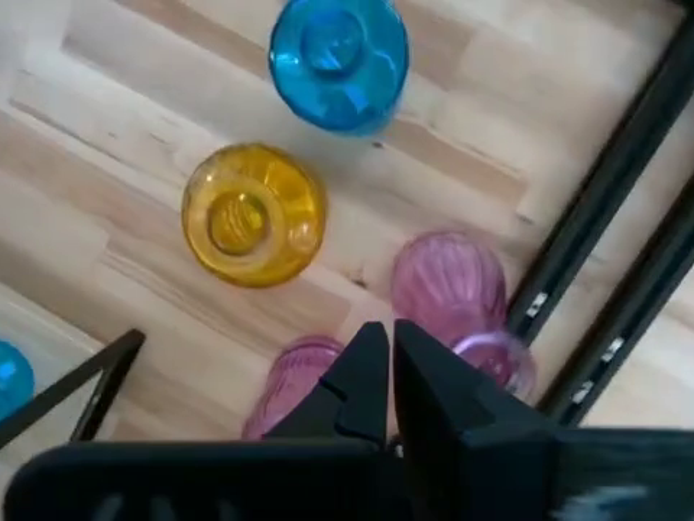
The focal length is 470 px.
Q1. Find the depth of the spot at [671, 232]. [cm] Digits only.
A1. 27.8

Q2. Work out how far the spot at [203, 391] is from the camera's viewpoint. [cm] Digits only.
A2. 34.2

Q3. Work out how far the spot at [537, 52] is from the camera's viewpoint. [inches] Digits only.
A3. 10.9

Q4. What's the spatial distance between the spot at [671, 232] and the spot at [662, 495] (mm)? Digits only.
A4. 297

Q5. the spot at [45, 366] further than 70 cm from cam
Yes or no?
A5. No

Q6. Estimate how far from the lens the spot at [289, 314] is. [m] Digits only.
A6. 0.324

